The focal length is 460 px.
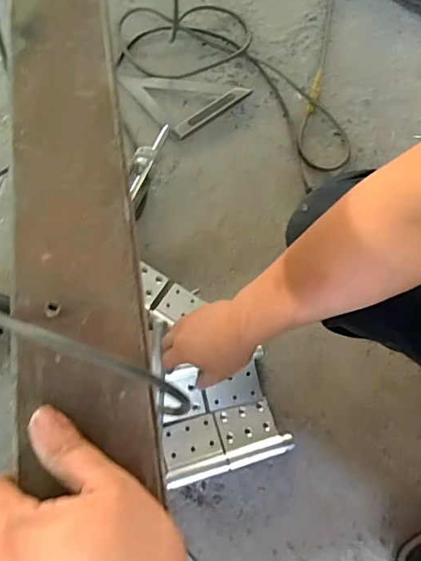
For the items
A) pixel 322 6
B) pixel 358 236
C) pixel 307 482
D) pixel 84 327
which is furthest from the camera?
pixel 322 6

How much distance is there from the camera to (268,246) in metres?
0.77

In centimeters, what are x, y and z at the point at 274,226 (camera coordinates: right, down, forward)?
(10.7, -9.2, 77.6)

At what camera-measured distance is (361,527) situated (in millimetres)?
664

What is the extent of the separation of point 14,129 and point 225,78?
25.29 inches

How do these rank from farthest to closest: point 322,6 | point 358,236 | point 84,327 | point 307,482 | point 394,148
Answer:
point 322,6
point 394,148
point 307,482
point 358,236
point 84,327

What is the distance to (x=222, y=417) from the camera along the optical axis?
0.68 m

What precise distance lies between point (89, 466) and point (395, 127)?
2.744ft

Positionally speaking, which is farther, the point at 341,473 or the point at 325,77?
the point at 325,77

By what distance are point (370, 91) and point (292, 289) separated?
637 mm

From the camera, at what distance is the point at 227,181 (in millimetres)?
791

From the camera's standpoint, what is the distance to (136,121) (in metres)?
0.78

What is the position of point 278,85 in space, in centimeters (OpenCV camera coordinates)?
(13.1, -37.7, 86.2)

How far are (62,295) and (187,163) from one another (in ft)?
1.81

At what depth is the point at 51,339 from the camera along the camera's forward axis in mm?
255

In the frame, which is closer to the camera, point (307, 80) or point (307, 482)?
point (307, 482)

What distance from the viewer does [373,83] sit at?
90.5cm

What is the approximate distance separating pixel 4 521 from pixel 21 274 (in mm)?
130

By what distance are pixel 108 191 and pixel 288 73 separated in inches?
27.59

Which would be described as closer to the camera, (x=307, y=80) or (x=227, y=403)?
(x=227, y=403)

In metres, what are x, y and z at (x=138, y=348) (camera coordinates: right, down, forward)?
(-0.043, 0.039, 0.275)

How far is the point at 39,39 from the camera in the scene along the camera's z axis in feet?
1.09

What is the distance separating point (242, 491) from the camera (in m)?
0.67
